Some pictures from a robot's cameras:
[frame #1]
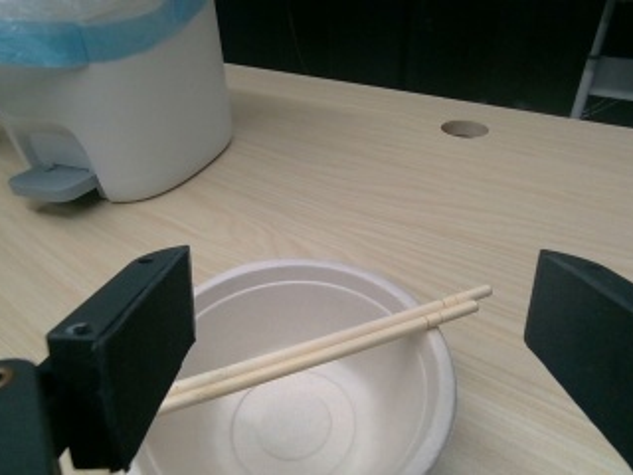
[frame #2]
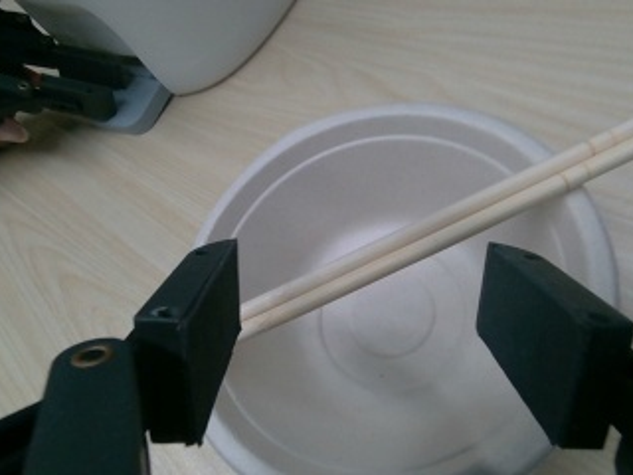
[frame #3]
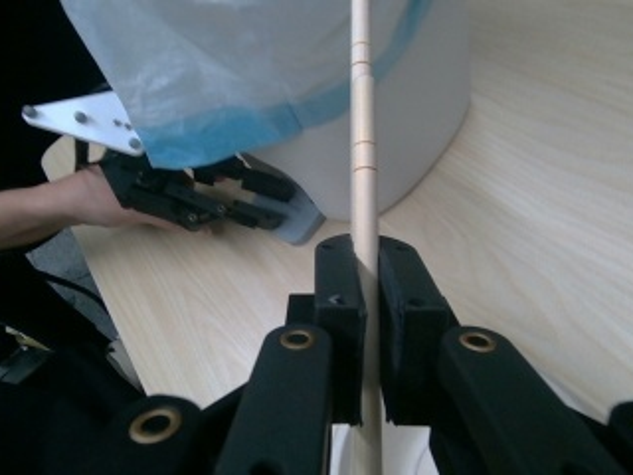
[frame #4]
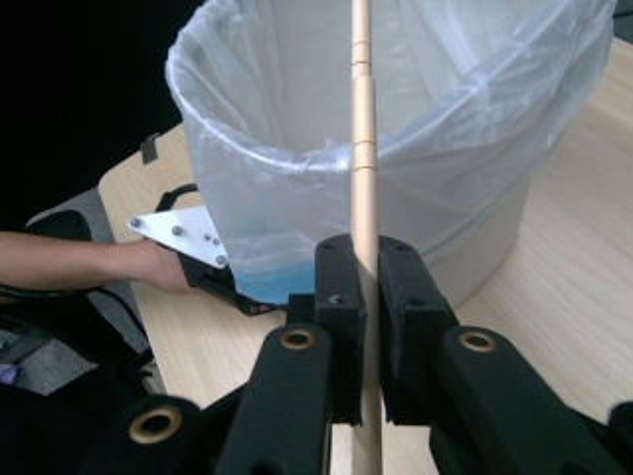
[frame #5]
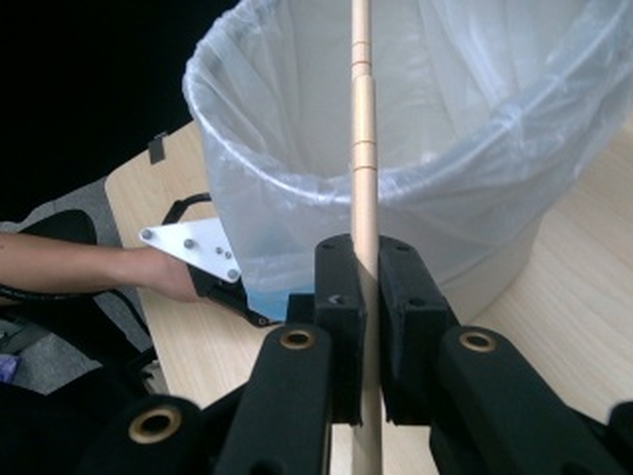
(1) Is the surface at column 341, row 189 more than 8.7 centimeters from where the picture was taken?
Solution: yes
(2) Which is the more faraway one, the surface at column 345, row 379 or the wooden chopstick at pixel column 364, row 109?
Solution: wooden chopstick at pixel column 364, row 109
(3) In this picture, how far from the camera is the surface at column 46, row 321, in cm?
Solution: 55.8
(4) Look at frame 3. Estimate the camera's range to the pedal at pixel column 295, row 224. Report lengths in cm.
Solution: 34.9
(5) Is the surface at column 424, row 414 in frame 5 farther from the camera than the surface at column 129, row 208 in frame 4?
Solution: no
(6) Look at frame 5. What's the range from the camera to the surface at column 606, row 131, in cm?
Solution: 19.8
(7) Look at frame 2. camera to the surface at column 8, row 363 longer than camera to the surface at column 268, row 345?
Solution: yes
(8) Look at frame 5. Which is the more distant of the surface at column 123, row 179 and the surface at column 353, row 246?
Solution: surface at column 123, row 179
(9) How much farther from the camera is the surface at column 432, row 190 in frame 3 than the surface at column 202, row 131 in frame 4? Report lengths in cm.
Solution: 12.7
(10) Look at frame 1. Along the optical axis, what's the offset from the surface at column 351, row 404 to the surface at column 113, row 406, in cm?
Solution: -13.6
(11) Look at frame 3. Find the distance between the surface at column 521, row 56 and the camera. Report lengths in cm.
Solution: 36.4
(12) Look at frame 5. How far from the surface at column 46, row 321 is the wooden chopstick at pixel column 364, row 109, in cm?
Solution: 58.2
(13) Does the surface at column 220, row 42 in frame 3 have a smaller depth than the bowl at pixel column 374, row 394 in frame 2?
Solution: no
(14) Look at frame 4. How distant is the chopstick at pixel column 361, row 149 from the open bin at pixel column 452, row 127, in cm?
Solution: 6.3
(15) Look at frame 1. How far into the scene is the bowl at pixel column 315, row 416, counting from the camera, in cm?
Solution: 19.8
